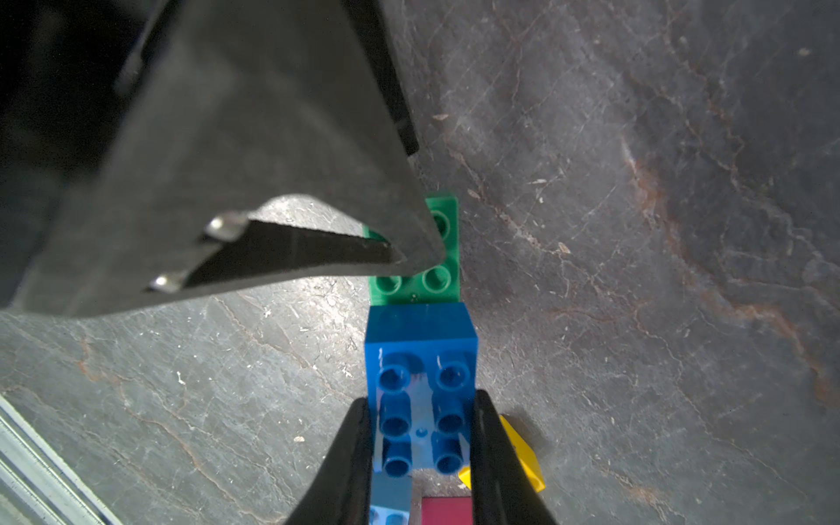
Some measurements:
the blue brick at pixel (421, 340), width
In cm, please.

~3.1 cm.

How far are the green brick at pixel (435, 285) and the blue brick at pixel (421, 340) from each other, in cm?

~2.1 cm.

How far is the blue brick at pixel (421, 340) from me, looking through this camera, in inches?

~3.3 in.

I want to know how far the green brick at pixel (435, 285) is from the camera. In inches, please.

~3.9 in.

